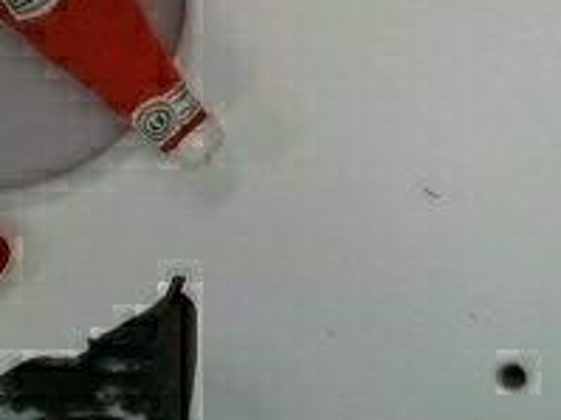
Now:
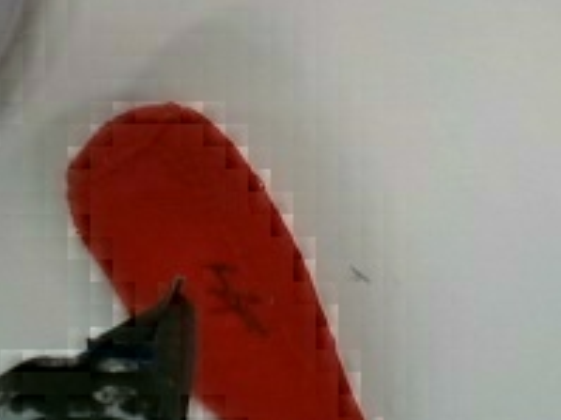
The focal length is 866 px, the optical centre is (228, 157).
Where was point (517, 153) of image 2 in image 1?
[315, 172]
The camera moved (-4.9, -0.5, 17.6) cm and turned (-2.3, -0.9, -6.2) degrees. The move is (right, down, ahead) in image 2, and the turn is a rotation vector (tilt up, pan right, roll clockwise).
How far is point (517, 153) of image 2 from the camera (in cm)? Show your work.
Same point in image 1: (315, 172)
Lens distortion: small
Corrected for the turn = (315, 172) rotated by (2.3, 0.9, 6.2) degrees = (328, 147)
Shift in x = 328 − 517 = -189 px
Pixels from centre = 328 − 228 = 100 px
Depth = (focal length × move right − pixels from centre × move ahead) ÷ shift = (866 × (-4.9) − 100 × 17.6) ÷ (-189) = (-4243.4 − 1760) ÷ (-189) = -6003.4 ÷ (-189) = 31.8 cm
